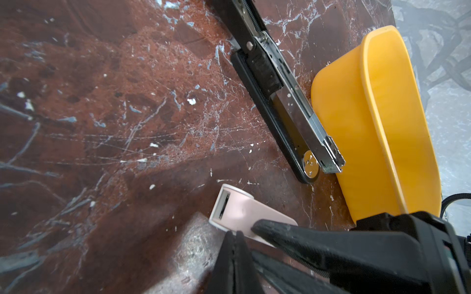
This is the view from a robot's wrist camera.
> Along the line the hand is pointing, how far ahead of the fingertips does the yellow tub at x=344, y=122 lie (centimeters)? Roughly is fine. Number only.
10
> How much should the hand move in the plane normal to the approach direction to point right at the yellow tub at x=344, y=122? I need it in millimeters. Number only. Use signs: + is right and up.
[117, 31]
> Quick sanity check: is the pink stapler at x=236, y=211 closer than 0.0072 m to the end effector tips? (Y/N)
N
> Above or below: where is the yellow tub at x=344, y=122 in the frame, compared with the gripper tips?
above
